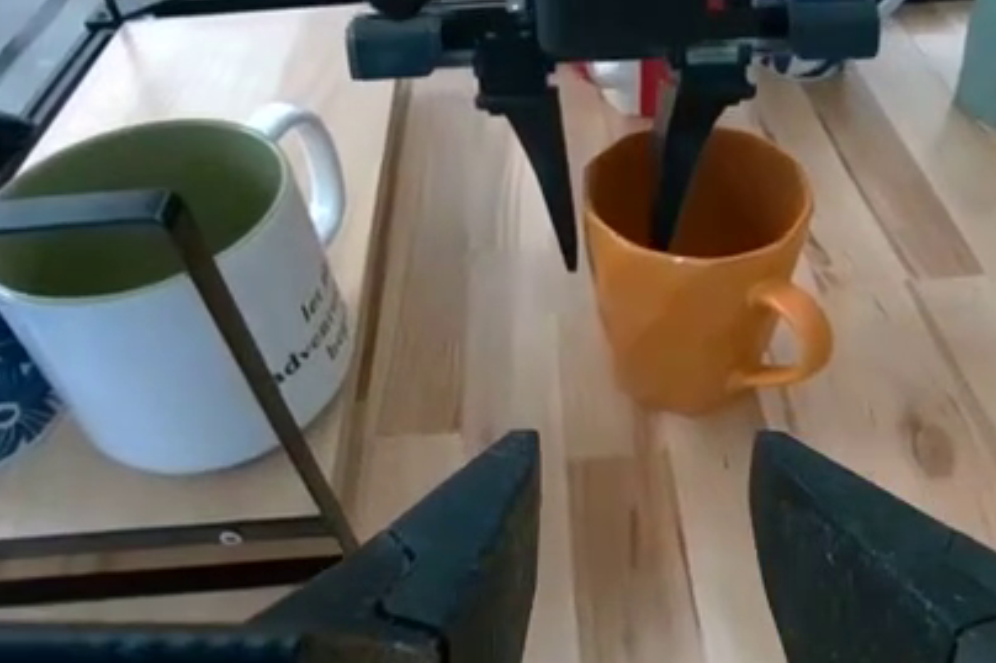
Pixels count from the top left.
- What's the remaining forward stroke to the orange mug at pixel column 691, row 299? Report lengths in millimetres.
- 178mm.
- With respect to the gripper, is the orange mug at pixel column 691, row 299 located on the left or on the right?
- Right.
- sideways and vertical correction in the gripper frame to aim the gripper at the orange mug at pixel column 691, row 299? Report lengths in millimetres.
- 28mm to the right; 33mm down.
